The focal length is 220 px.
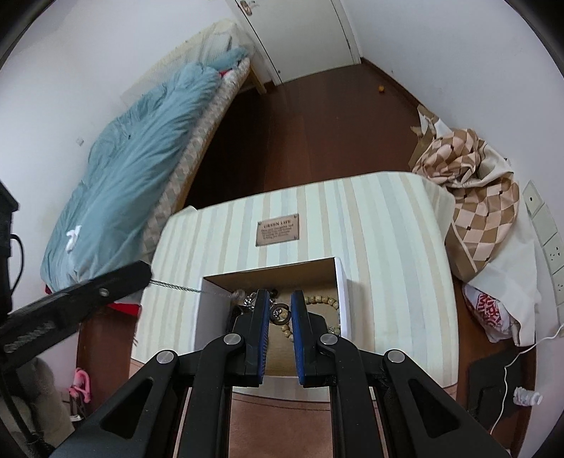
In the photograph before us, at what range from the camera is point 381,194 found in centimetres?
31.8

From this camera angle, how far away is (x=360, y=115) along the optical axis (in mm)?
1183

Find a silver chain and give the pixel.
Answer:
(175, 286)

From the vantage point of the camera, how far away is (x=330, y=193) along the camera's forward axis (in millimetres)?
357

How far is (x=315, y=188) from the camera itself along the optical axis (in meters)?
0.375

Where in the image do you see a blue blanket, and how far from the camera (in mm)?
(132,170), 535 mm

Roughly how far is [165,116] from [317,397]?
1.002 m

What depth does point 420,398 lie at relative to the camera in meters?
0.046

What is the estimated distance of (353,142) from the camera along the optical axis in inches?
42.26

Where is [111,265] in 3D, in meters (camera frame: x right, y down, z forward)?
(-0.407, 0.081, 0.403)

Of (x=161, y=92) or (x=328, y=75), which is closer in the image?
(x=161, y=92)

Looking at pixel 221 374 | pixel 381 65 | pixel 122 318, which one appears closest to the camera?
pixel 221 374

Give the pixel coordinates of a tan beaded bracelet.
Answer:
(322, 301)

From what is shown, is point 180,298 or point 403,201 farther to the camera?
point 180,298

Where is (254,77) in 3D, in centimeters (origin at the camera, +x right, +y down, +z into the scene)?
(-26.9, -150.5, 178.4)

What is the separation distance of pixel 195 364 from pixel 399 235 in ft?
0.947

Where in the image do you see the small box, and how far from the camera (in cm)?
(344, 305), 19.0 cm

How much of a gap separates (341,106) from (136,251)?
1.465 m

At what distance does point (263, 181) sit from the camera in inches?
45.68

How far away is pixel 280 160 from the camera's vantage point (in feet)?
3.965

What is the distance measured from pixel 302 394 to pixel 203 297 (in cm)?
17.9
